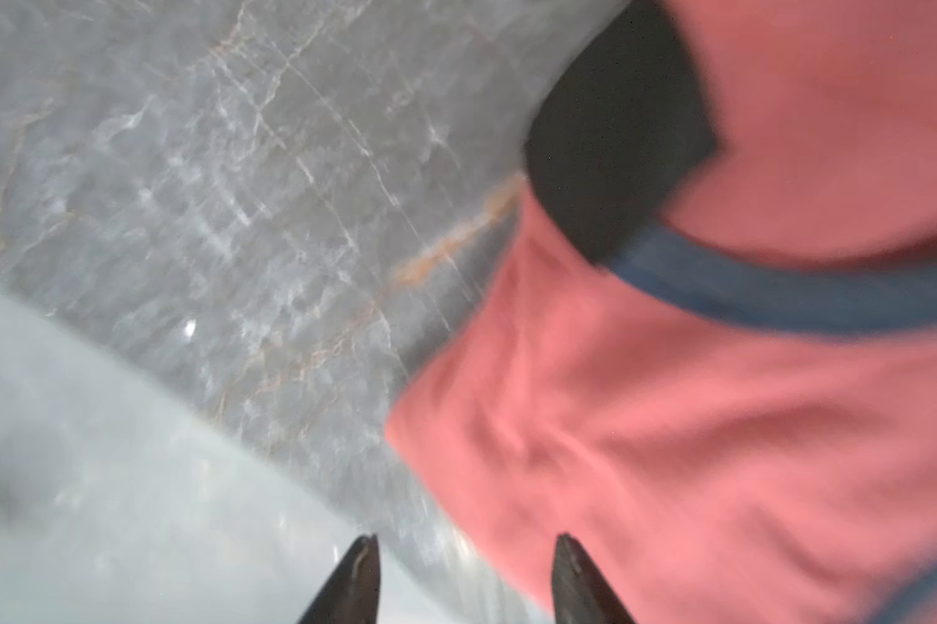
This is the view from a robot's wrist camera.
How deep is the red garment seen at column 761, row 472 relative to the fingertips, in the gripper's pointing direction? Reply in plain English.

About 0.9 inches along the axis.

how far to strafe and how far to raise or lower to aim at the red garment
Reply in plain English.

3.0 inches right and 0.0 inches up should do it.

